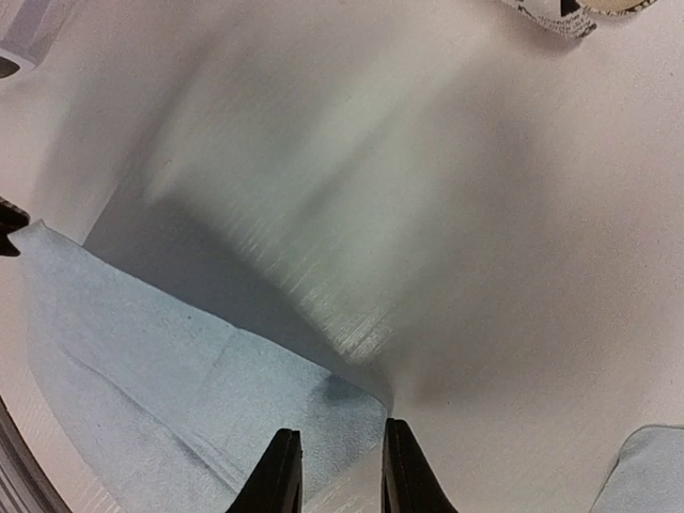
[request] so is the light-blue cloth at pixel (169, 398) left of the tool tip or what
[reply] yep
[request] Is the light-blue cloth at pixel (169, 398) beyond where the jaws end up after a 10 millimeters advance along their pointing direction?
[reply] yep
